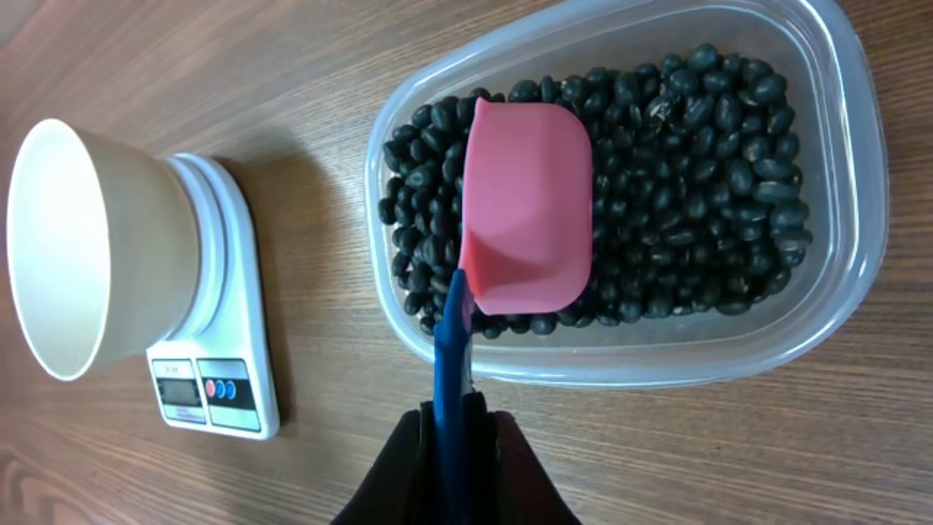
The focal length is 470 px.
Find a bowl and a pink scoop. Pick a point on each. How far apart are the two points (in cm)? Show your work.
Bowl: pixel (701, 349), depth: about 13.7 cm
Pink scoop: pixel (526, 250), depth: about 13.7 cm
Difference across the image: about 5.9 cm
Depth difference = 13.7 - 13.7 = 0.0 cm
Distance = sqrt(difference across the image^2 + depth difference^2) = sqrt(5.9^2 + 0.0^2) = 5.9 cm
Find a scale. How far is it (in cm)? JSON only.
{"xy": [209, 362], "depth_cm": 35.6}
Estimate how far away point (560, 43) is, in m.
0.153
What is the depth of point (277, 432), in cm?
35.2
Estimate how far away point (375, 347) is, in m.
0.294
